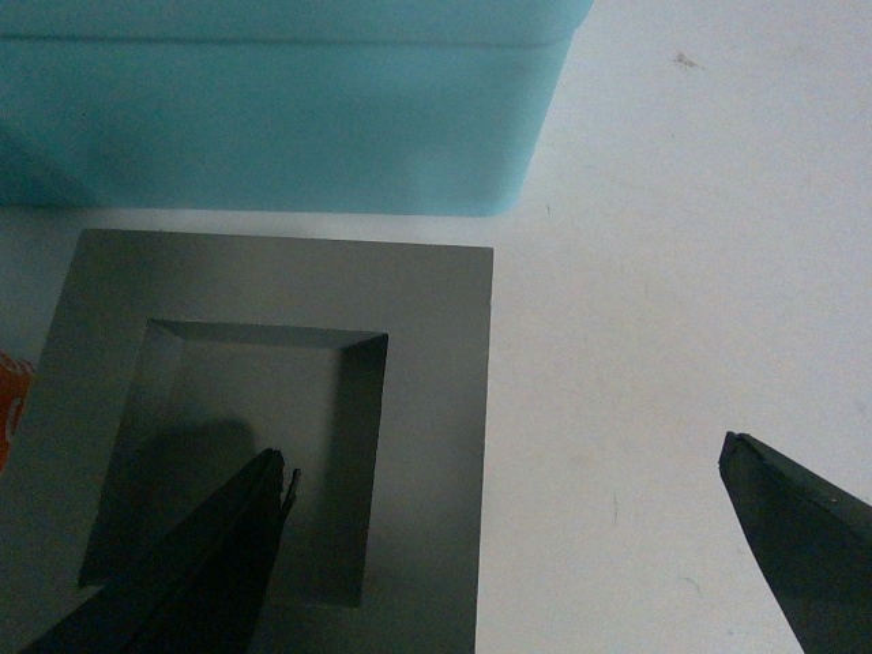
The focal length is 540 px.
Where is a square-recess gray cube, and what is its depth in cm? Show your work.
Pixel: (424, 410)
Edges: (16, 439), (483, 461)
Apparent size = √((483 − 16)² + (461 − 439)²) = 468 px
True size ≈ 9.3 cm
Distance = focal length × true size ÷ apparent size = 540 × 9.3 ÷ 468 = 10.7 cm
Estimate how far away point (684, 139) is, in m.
0.220
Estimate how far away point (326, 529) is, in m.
0.109
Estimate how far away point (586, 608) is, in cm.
16.7
